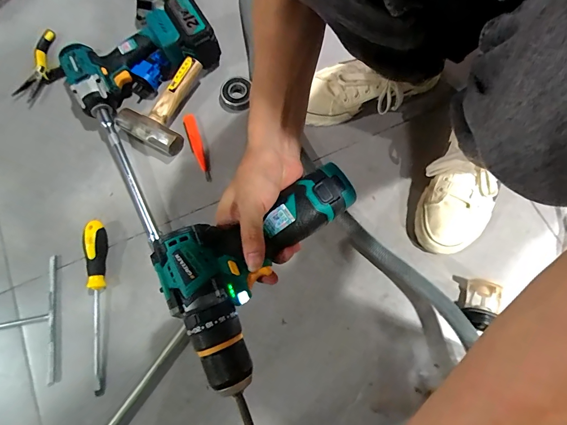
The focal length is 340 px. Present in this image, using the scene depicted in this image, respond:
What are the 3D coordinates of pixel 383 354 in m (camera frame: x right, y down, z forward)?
(0.143, 0.203, 0.487)

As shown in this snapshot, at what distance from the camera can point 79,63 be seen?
564mm

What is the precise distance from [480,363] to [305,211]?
0.600ft

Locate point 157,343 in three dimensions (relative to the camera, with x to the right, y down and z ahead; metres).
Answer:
(-0.187, 0.193, 0.504)

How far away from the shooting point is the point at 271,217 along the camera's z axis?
0.325m

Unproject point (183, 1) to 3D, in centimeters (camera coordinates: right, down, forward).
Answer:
(-16.8, -35.4, 57.1)

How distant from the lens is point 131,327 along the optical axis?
505 millimetres

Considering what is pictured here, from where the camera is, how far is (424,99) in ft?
1.981

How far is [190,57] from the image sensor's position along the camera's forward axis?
1.906 feet

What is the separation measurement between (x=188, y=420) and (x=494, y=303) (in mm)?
454

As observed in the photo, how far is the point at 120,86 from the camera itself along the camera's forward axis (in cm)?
58.5

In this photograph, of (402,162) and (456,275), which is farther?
(402,162)

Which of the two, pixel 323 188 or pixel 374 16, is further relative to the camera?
pixel 323 188

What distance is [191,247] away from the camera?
0.307 m

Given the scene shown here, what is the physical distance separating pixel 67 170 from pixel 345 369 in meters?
0.546

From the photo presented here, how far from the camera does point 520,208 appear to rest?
0.538 metres

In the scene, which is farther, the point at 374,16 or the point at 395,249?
the point at 395,249

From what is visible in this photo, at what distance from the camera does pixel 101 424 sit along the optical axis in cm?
46.7

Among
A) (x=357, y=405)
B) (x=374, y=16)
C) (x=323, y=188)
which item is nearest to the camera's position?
(x=374, y=16)

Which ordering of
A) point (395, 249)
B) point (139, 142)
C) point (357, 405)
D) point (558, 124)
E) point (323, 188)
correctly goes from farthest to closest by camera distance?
point (139, 142), point (395, 249), point (357, 405), point (323, 188), point (558, 124)

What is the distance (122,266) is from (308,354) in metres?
0.313

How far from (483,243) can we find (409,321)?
172 mm

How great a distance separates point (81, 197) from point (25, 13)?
0.463 m
